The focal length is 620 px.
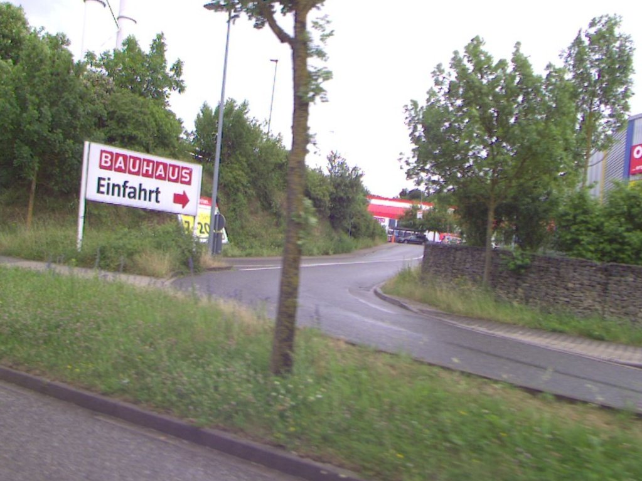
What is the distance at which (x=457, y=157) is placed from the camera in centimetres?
1685

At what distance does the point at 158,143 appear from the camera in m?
30.6

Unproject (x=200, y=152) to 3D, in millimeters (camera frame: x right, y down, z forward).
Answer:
(-7010, -4859, 35679)

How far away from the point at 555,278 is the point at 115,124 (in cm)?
2134

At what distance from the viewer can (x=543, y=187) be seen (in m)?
17.0

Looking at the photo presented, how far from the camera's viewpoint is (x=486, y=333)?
37.3 feet

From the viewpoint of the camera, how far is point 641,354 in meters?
10.8

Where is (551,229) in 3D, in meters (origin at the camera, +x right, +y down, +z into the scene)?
(6.16, -0.28, 17.06)

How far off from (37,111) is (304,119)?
20.9m

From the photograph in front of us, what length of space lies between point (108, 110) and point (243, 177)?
9414 mm

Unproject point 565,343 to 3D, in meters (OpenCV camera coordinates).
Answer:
(4.19, 1.72, 10.88)

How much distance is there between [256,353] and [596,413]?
3.29 metres

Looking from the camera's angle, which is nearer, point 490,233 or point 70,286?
point 70,286

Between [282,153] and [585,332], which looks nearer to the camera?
[585,332]

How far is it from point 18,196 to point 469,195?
18.8 m

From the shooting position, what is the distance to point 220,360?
6414 mm

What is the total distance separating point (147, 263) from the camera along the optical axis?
1494 cm

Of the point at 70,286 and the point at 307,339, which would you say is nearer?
the point at 307,339

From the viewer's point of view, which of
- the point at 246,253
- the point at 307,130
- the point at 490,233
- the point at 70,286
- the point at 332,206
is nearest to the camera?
the point at 307,130

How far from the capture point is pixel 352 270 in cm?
2662

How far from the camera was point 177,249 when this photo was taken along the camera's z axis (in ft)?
53.6

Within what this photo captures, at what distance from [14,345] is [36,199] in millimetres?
20809

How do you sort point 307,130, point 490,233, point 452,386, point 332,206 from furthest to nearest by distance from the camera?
point 332,206 → point 490,233 → point 307,130 → point 452,386
